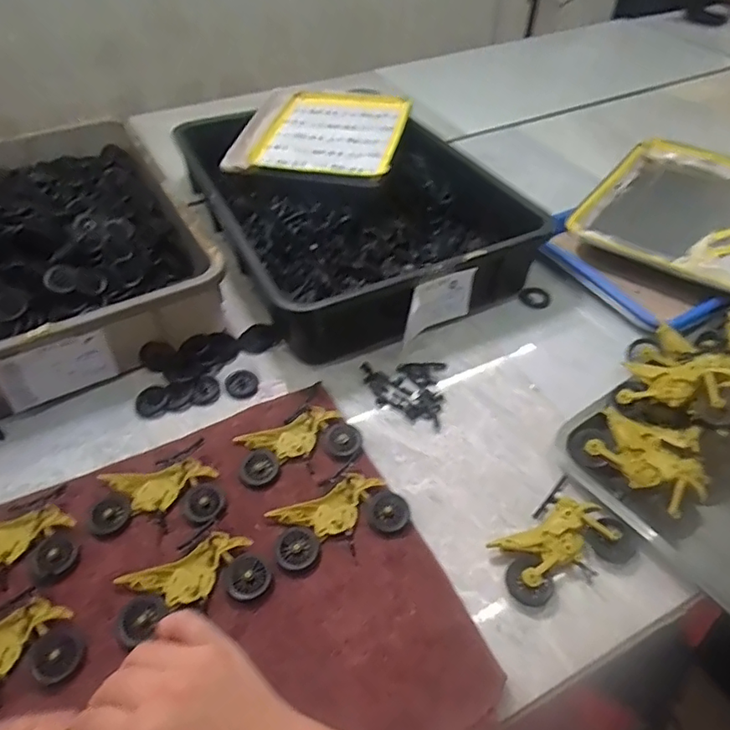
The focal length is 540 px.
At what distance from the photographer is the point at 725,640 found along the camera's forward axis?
1.002 meters

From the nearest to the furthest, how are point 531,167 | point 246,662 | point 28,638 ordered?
point 246,662 < point 28,638 < point 531,167

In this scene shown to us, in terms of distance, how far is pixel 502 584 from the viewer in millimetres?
449

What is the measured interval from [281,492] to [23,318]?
1.327ft

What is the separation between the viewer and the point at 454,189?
0.814 metres

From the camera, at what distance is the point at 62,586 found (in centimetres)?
44.3

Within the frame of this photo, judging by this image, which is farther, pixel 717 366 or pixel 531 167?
pixel 531 167

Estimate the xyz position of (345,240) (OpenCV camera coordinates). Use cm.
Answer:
(-2.8, -17.5, 76.1)

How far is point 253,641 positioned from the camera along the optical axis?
420mm

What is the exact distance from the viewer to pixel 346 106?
3.004ft

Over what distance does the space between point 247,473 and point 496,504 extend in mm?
237

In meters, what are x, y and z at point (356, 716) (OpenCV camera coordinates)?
(-0.006, 0.249, 0.382)

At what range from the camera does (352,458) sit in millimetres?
521

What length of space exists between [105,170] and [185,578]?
708mm

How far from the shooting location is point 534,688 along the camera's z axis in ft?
1.305

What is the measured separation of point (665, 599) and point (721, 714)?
83.5 centimetres

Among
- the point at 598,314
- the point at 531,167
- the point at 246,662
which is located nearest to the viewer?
the point at 246,662

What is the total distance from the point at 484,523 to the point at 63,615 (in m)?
0.356

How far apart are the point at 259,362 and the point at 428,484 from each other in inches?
9.77

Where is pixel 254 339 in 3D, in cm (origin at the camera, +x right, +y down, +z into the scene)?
(-13.8, -3.2, 67.0)

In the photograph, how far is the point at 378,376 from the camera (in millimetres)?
610

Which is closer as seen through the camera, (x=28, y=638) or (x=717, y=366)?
(x=28, y=638)

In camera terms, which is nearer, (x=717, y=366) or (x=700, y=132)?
(x=717, y=366)
